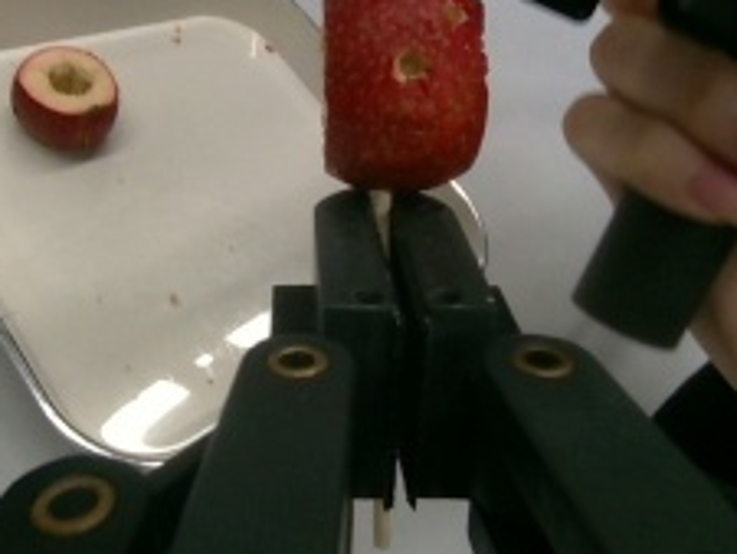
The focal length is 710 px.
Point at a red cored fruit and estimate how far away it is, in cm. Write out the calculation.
Position in the image: (67, 93)
Edges: (11, 98), (116, 98)
Size in pixels = 116 - 11 = 105 px
Real size ≈ 2.8 cm
Distance = focal length * real size / size in pixels = 710 * 2.8 / 105 = 18.9 cm
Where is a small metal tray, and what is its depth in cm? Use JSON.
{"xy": [122, 247], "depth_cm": 19.5}
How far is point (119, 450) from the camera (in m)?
0.162
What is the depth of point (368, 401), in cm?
7.9
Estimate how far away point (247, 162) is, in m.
0.233
